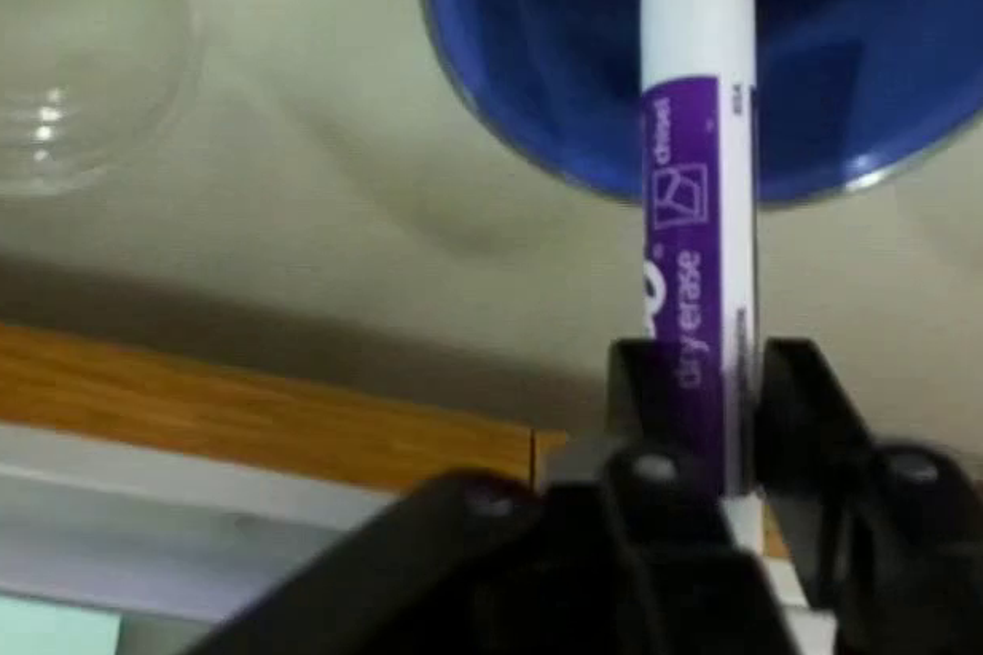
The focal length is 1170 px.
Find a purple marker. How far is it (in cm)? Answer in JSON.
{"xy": [698, 7], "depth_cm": 16.9}
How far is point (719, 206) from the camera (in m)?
0.164
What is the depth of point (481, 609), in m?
0.114
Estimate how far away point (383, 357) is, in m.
0.384
